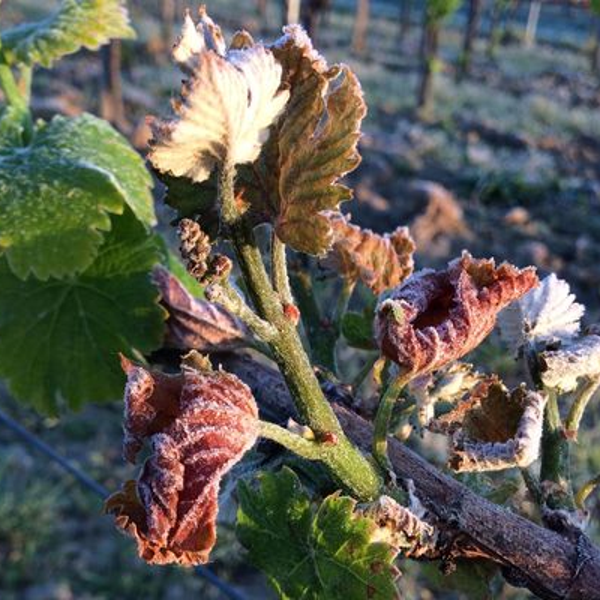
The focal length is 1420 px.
what length is the vine stem at (293, 356)
Use centimetres. A rough figure will do. Spell it out.
nine centimetres
From the camera, how far is the green vine leaf at (15, 189) in centimetres? A rough figure will do. Spell it out.
forty-six centimetres
